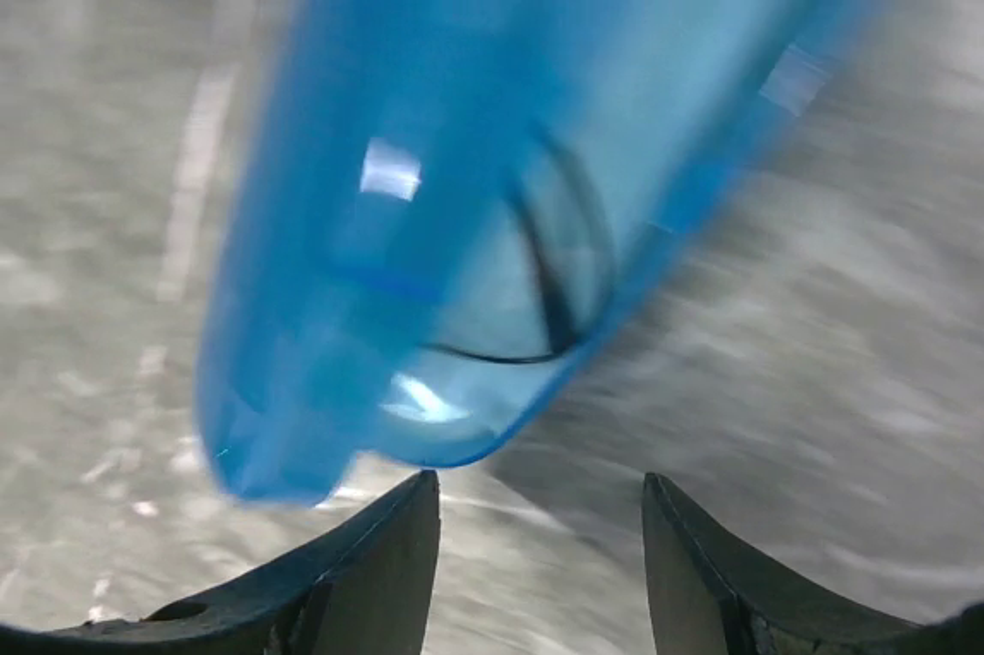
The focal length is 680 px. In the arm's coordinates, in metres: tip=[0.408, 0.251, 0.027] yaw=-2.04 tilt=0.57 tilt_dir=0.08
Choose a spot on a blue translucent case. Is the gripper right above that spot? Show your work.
Blue translucent case: pixel (482, 175)
Where the gripper would land: (552, 471)
Gap right in the picture ≈ -0.008 m
Gap up in the picture ≈ 0.067 m
Picture right, in the arm's axes = (cos(yaw), sin(yaw)) = (cos(-2.04), sin(-2.04)) = (-0.452, -0.892)
Picture up, in the arm's axes = (-sin(yaw), cos(yaw)) = (0.892, -0.452)
Move = gap right * picture right + gap up * picture up = -0.008 * (-0.452, -0.892) + 0.067 * (0.892, -0.452) = (0.063, -0.023) m
Goal = tip + move = (0.408, 0.251) + (0.063, -0.023) = (0.471, 0.228) m
Distance to move = sqrt(0.063^2 + (-0.023)^2) = 0.067 m
Lined up (within 0.02 m)? 0.067 >= 0.02, so no
